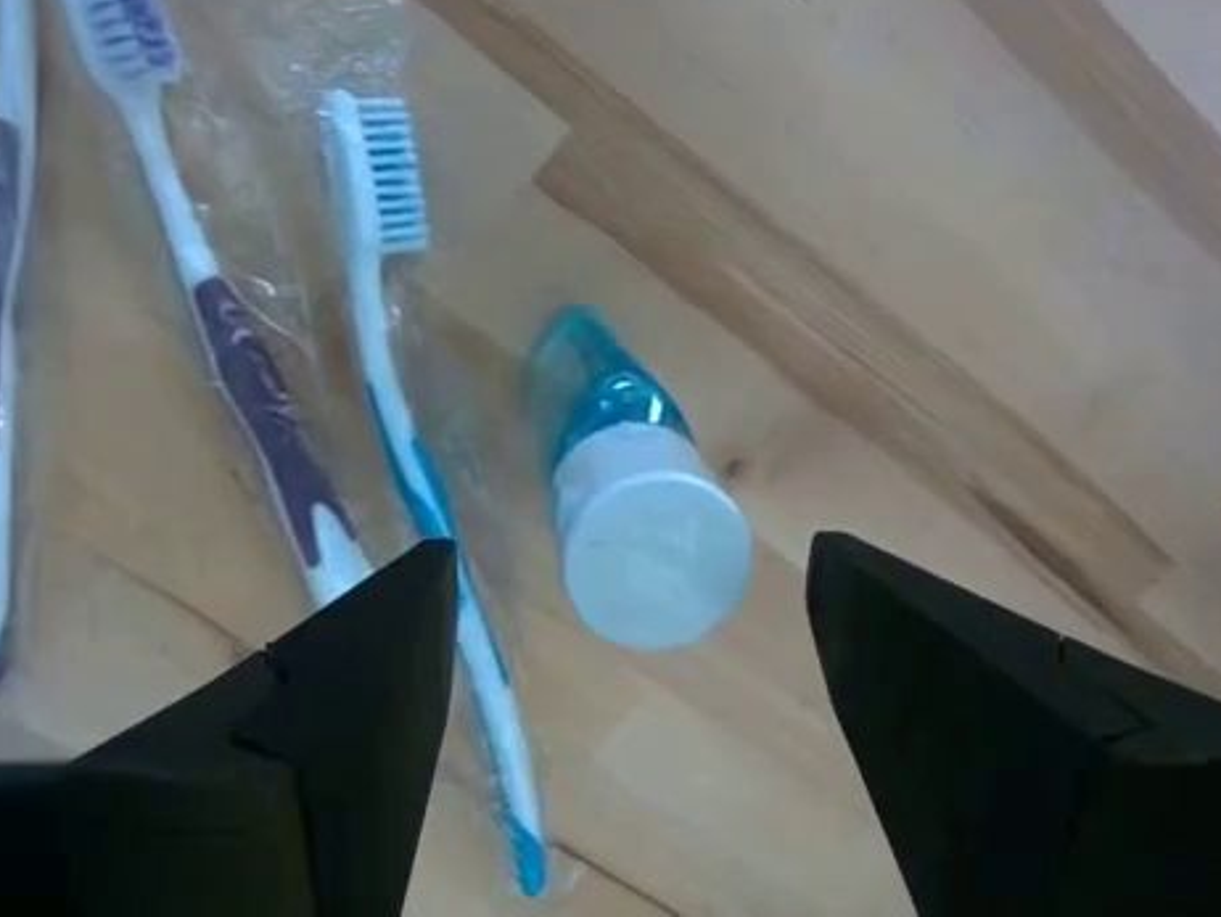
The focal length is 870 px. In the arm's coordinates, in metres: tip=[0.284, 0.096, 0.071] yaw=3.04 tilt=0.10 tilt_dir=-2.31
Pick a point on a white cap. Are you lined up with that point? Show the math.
White cap: at (638, 519)
Where the gripper would land: (652, 580)
Offset right in the image ≈ -0.003 m
Offset up in the image ≈ 0.012 m
Image right, in the arm's axes = (cos(yaw), sin(yaw)) = (cos(3.04), sin(3.04)) = (-0.995, 0.101)
Image up, in the arm's axes = (-sin(yaw), cos(yaw)) = (-0.101, -0.995)
Move = offset right * image right + offset up * image up = -0.003 * (-0.995, 0.101) + 0.012 * (-0.101, -0.995) = (0.002, -0.012) m
Goal = tip + move = (0.284, 0.096) + (0.002, -0.012) = (0.286, 0.084) m
Distance to move = sqrt(0.002^2 + (-0.012)^2) = 0.012 m
Lined up (within 0.02 m)? 0.012 < 0.02, so yes
